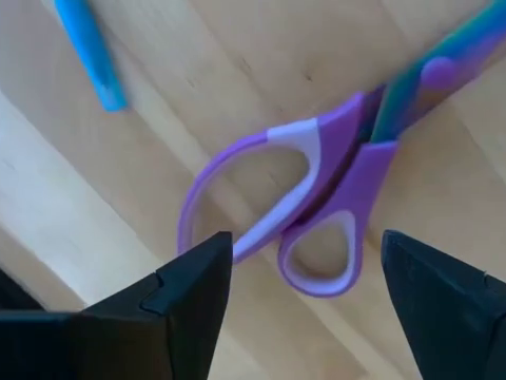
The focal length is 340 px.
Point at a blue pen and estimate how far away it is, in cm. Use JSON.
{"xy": [77, 17], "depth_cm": 12.3}
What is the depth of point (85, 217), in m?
0.167
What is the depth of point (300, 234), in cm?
13.1
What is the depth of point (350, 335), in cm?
15.5
